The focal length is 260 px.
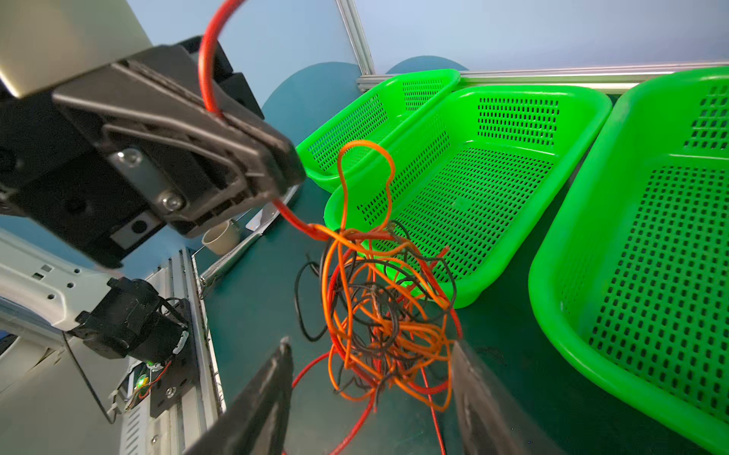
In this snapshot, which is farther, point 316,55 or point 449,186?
point 316,55

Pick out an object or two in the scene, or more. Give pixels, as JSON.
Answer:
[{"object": "single red cable", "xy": [205, 58]}]

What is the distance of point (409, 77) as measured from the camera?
65.7 centimetres

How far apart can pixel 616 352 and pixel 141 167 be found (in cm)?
37.5

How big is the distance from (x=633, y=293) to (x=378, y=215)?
1.099ft

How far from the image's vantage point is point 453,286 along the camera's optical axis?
0.240m

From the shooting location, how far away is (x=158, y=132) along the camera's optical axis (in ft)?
0.315

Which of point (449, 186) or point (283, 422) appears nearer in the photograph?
point (283, 422)

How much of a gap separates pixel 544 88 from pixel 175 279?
2.759ft

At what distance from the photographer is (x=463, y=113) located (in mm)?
511

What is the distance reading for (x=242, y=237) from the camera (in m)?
0.611

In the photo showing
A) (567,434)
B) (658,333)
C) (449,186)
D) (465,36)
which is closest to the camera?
(567,434)

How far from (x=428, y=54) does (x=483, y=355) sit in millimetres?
654

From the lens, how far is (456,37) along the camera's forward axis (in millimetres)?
582

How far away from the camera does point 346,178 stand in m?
0.430

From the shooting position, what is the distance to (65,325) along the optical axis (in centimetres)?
32.6

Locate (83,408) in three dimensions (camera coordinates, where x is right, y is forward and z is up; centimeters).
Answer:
(-47.9, 43.7, -31.0)

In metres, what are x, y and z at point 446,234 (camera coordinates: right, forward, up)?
(0.129, 0.400, -0.030)
